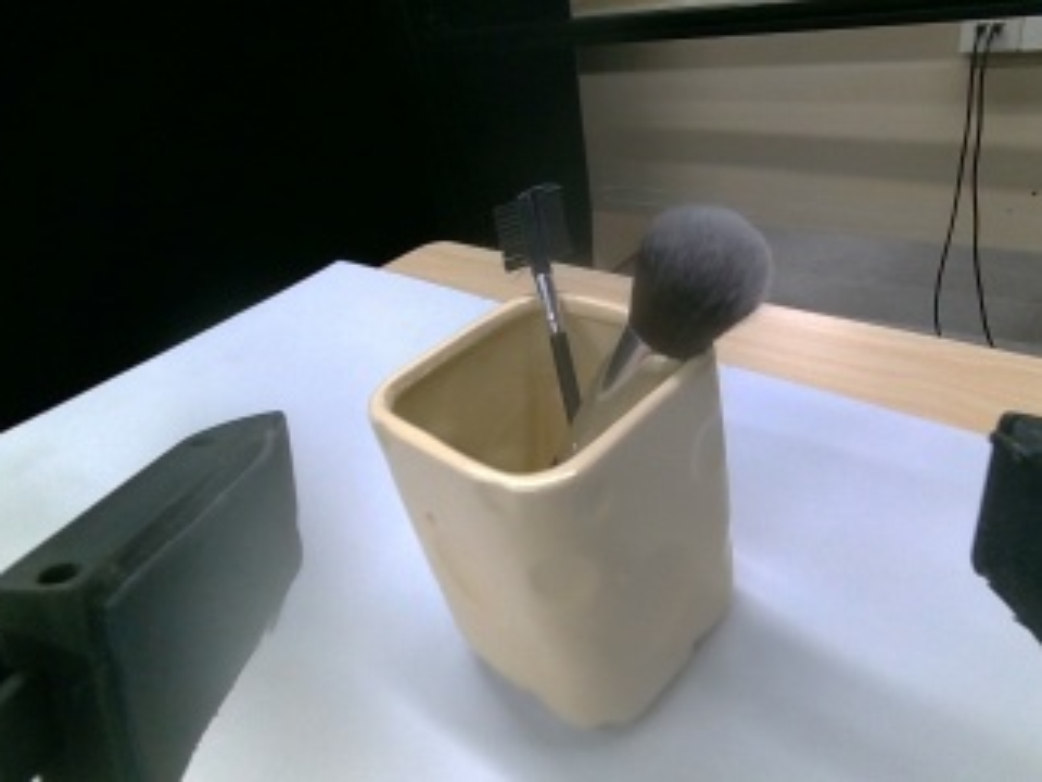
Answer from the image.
how far apart the comb brush at pixel (532, 229) and the cup at pixel (581, 539)
I need it in millimeters. Roughly is fine. Format: JSON
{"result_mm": 108}
will need to grip the cup, how wide is it
I need it in millimeters. Roughly is fine. Format: JSON
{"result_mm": 99}
Report the depth value at the powder brush at pixel (701, 281). I need it in millimeters. Roughly is fine. Format: JSON
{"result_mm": 172}
What is the depth value of the comb brush at pixel (532, 229)? I need it in millimeters. Roughly is fine. Format: JSON
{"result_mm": 231}
The cup — depth? I need it in millimeters. Roughly is fine. Format: JSON
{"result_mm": 172}
